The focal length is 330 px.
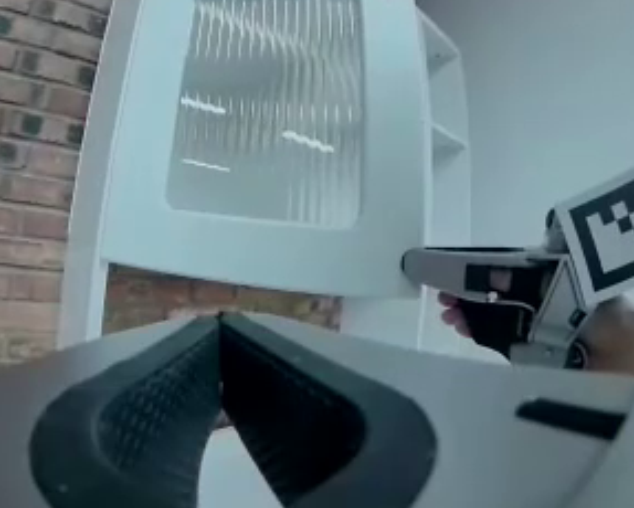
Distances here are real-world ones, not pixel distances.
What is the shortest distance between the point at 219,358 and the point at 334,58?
28.0 centimetres

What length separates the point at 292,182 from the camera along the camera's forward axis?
1.004ft

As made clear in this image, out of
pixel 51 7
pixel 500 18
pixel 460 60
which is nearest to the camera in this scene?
pixel 51 7

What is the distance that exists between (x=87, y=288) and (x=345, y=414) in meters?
0.33

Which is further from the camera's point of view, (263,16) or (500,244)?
(500,244)

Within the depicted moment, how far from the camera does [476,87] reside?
123.8 cm

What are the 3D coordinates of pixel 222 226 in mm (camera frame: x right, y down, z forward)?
(-87, -24, 307)

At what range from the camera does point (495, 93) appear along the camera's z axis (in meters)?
1.20

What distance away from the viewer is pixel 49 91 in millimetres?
408

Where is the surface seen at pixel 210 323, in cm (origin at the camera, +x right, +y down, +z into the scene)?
(-3.3, 2.4, 10.8)

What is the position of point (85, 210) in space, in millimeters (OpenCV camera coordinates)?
(-284, -38, 349)

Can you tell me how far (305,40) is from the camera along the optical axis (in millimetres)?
282

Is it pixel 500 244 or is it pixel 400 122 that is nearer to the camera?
pixel 400 122

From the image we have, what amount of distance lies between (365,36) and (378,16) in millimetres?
27

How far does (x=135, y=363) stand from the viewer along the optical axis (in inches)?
3.10

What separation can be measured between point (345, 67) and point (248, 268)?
209 mm

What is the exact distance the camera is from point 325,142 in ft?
0.97

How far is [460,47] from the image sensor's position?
124.5 cm

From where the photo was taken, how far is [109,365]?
76 mm

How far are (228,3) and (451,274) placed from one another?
1.122ft

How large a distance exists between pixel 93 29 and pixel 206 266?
1.785ft

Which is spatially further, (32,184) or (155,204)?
(32,184)

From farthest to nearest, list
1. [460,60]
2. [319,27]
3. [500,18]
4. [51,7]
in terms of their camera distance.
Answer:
[500,18]
[460,60]
[51,7]
[319,27]
